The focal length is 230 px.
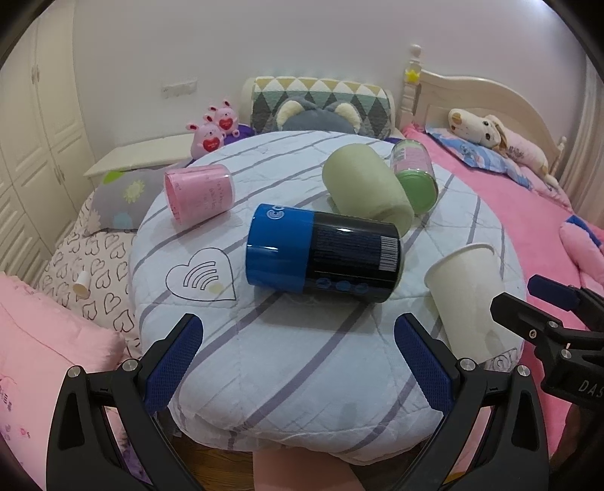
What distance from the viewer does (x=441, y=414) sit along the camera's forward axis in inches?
4.52

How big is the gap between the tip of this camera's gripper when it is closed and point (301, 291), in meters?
0.038

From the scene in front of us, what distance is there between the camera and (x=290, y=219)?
0.157m

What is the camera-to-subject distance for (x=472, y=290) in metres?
0.130

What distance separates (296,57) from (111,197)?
1126mm

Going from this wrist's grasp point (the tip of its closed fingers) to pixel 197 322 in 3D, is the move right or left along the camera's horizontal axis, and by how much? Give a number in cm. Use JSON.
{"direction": "left", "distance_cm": 4.8}

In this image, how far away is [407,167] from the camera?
24.3cm

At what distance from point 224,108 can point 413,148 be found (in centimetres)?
77.1

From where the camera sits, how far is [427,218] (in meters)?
0.267

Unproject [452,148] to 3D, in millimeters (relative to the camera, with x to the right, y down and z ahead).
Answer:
(731, -466, 844)

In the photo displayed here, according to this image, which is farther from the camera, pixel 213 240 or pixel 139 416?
pixel 213 240

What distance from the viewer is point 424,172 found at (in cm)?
23.2

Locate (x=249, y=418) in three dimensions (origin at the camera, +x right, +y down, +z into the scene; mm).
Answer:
(-31, 111, 120)

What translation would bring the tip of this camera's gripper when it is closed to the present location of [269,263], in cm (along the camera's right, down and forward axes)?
(-1.8, -2.5, 2.2)

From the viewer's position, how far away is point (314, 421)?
0.119m

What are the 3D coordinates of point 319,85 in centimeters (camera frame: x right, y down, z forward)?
(10.5, -75.6, 89.3)

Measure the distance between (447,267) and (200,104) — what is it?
4.570 feet

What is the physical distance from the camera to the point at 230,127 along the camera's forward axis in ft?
2.631

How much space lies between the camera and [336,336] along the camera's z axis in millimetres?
161

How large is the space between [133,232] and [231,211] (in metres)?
0.858

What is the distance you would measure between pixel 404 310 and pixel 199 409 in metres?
0.177

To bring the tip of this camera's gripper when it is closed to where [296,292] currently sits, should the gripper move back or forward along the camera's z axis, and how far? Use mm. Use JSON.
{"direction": "forward", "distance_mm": 39}

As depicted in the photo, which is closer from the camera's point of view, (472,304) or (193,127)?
(472,304)

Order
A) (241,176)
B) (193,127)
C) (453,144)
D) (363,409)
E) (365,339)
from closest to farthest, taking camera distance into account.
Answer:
(363,409)
(365,339)
(241,176)
(193,127)
(453,144)

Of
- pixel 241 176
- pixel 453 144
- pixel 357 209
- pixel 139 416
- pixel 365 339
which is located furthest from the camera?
pixel 453 144

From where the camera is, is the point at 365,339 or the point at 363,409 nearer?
the point at 363,409

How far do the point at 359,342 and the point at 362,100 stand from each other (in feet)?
3.533
